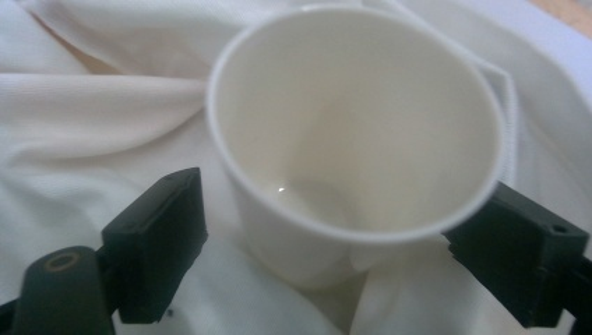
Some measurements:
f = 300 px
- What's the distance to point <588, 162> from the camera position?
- About 8.1 inches
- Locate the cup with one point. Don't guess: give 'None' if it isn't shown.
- <349, 140>
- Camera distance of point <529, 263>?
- About 2.6 inches
